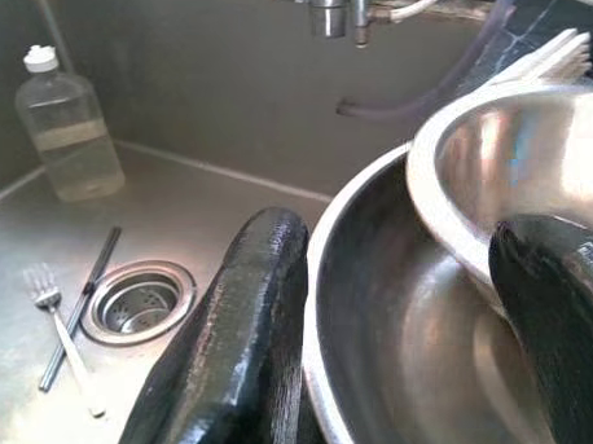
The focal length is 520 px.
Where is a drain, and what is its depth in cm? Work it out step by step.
Pixel: (140, 299)
Edges: (82, 321), (193, 283)
Apparent size = sqrt((193 - 82)^2 + (321 - 283)^2) = 117 px
Physical size ≈ 10.2 cm
Distance from the camera = focal length * physical size / apparent size = 520 * 10.2 / 117 = 45.3 cm
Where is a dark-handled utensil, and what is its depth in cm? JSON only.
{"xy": [55, 365], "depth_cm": 42.5}
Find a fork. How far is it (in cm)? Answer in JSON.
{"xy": [45, 293], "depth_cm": 48.2}
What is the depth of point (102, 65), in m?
0.596
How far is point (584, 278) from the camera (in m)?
0.067
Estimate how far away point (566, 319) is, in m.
0.069
